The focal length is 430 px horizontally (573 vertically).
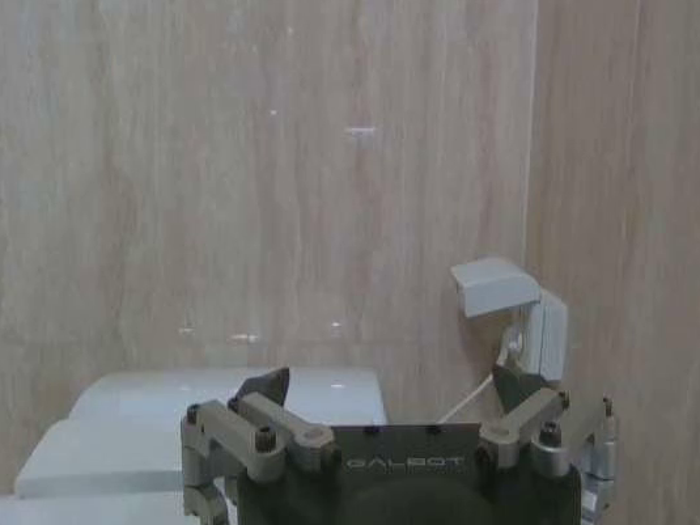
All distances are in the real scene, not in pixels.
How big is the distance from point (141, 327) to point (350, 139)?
0.421 metres

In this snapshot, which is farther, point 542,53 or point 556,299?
point 542,53

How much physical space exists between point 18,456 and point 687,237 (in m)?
0.984

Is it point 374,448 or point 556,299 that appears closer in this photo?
point 374,448

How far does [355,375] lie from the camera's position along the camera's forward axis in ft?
2.134

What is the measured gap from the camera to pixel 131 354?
0.737 m

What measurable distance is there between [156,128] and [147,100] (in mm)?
36

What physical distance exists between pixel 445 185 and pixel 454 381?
26.6 centimetres

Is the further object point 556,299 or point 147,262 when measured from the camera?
point 147,262

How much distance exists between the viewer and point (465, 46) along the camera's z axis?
699 millimetres

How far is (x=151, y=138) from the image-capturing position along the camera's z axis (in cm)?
69.6

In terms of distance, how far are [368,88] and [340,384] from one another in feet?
1.186

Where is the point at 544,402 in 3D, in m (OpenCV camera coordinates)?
(0.070, 0.038, 0.149)

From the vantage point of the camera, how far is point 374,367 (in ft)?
2.485

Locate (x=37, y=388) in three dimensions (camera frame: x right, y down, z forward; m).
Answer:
(-0.517, 0.156, 0.736)

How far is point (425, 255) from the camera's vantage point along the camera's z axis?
29.12 inches

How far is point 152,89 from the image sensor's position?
68.7 centimetres

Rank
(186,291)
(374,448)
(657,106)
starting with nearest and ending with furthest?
(374,448)
(657,106)
(186,291)

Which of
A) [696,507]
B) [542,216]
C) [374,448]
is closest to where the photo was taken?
[374,448]

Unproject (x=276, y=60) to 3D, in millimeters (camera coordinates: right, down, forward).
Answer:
(-118, -245, 689)

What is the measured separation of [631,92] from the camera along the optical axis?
1.549ft

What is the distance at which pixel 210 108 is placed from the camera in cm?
69.4

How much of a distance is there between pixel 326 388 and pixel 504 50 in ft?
1.673
